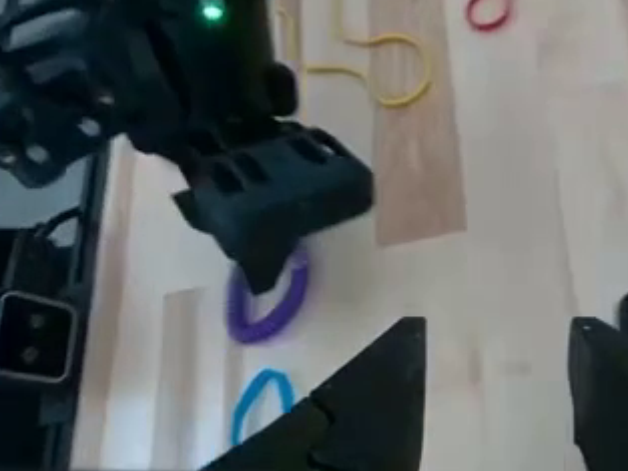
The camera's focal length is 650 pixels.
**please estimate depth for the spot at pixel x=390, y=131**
336 mm

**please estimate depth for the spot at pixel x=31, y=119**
233 mm

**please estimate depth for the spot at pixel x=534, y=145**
290 mm

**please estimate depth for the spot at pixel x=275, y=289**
341 mm

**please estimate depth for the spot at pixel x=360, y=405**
72 mm

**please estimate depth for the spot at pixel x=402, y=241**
311 mm

